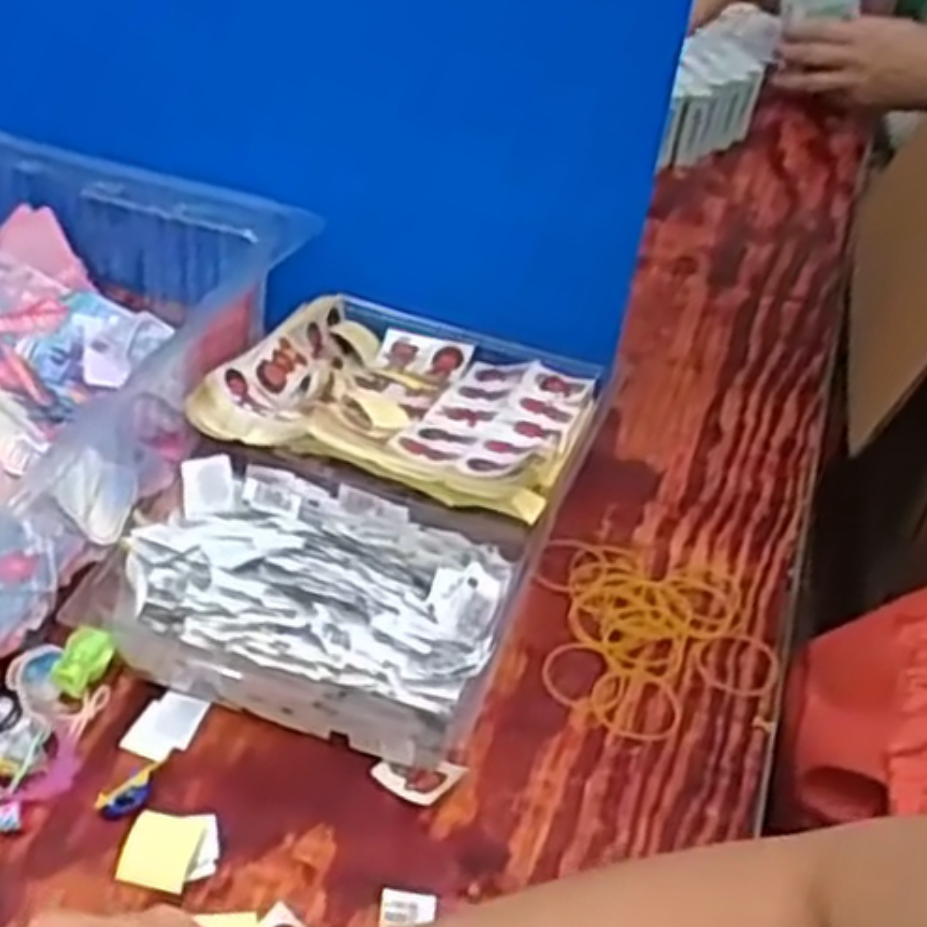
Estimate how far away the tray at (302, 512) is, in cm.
70.7
